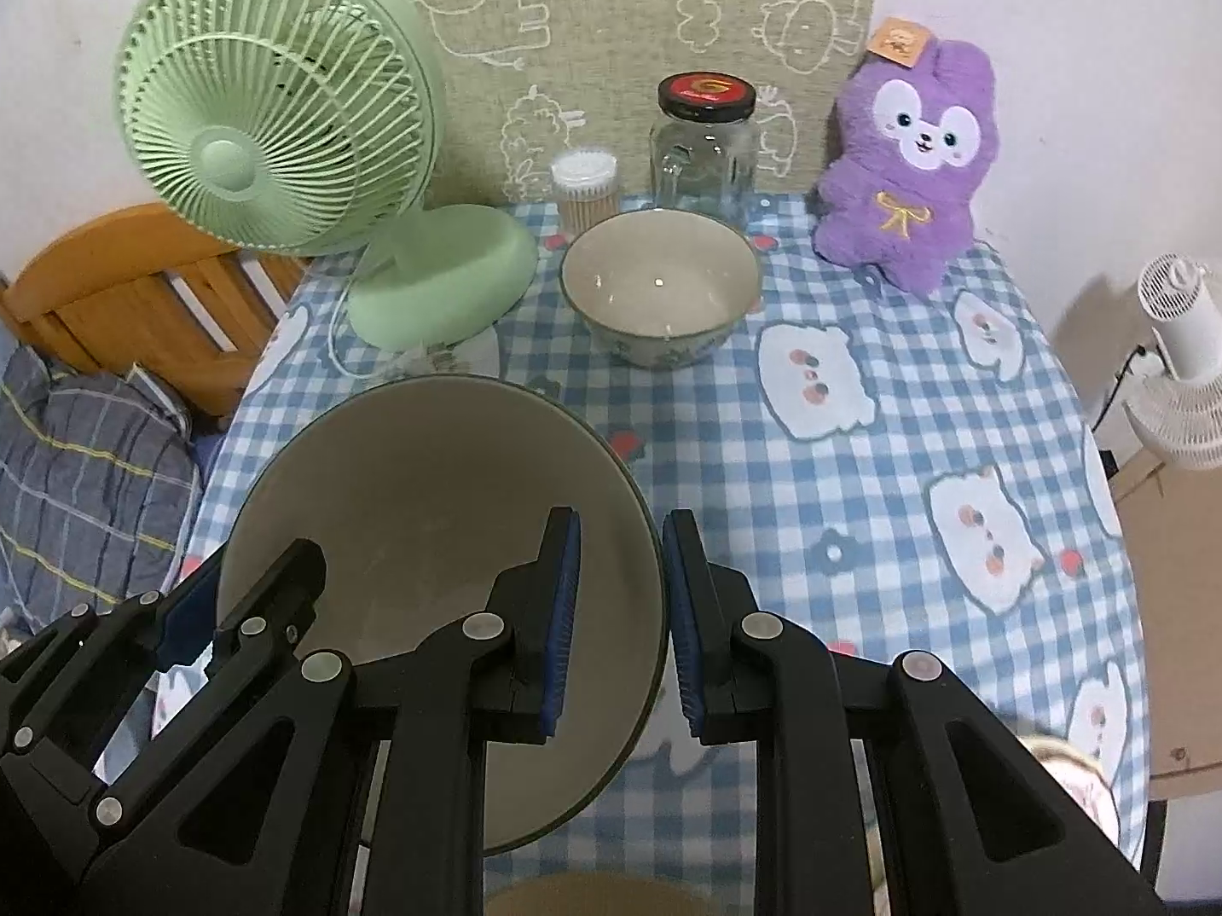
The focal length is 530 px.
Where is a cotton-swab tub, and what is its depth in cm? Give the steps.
Pixel: (586, 188)
Opposite edges: (555, 197), (618, 189)
Apparent size = √((618 − 555)² + (197 − 189)²) = 64 px
Actual size ≈ 5.0 cm
Distance = focal length × actual size / apparent size = 530 × 5.0 / 64 = 41.4 cm
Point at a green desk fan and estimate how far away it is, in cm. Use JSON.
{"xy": [281, 150], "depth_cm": 19.5}
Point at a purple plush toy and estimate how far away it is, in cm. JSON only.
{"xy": [912, 164], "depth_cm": 32.3}
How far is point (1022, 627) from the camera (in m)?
0.230
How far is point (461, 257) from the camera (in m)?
0.415
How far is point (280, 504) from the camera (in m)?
0.132
